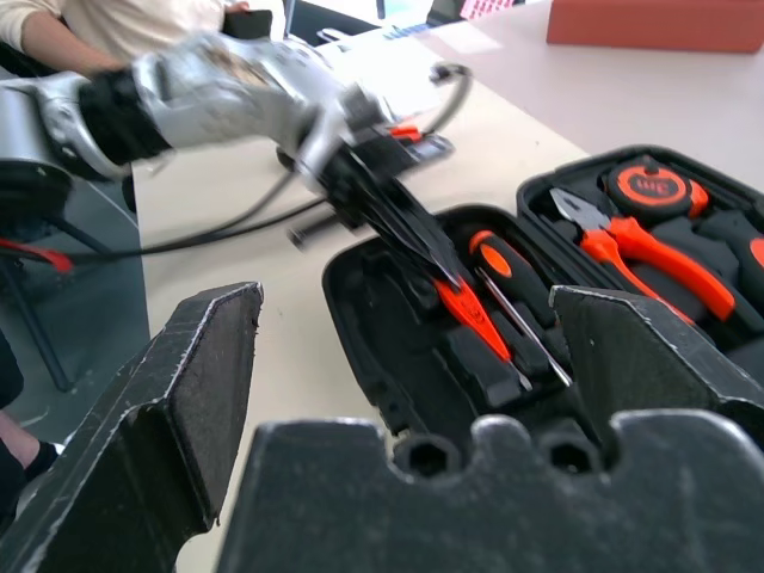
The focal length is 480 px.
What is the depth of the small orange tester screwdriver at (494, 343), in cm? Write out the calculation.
True size: about 7.8 cm
Edges: (447, 283), (530, 387)
Size in pixels = sqrt((530 - 447)^2 + (387 - 283)^2) = 133 px
Distance from the camera = focal length * true size / size in pixels = 480 * 7.8 / 133 = 28.2 cm
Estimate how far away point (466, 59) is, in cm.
60.3
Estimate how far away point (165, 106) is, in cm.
27.7
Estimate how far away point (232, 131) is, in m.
0.29
